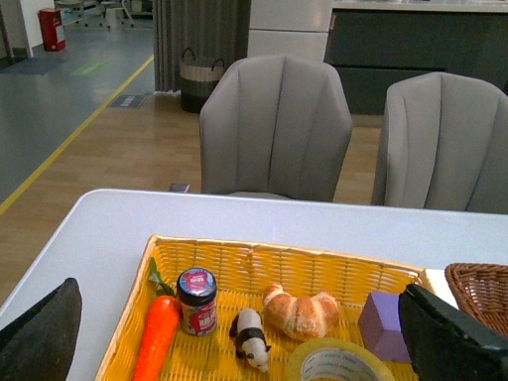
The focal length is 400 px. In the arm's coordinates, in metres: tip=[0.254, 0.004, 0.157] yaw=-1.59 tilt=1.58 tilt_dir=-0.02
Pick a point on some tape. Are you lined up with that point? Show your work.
Tape: pixel (335, 359)
Where the gripper would land if it went straight down: below the image
Error right in the image: about 0.151 m
Error up in the image: about 0.217 m
Image right, in the arm's axes = (cos(yaw), sin(yaw)) = (cos(-1.59), sin(-1.59)) = (-0.019, -1.000)
Image up, in the arm's axes = (-sin(yaw), cos(yaw)) = (1.000, -0.019)
Move = error right * image right + error up * image up = 0.151 * (-0.019, -1.000) + 0.217 * (1.000, -0.019) = (0.214, -0.155) m
Goal = tip + move = (0.254, 0.004) + (0.214, -0.155) = (0.468, -0.151) m
Distance to move = sqrt(0.214^2 + (-0.155)^2) = 0.264 m
Lined up (within 0.02 m)? 0.264 >= 0.02, so no
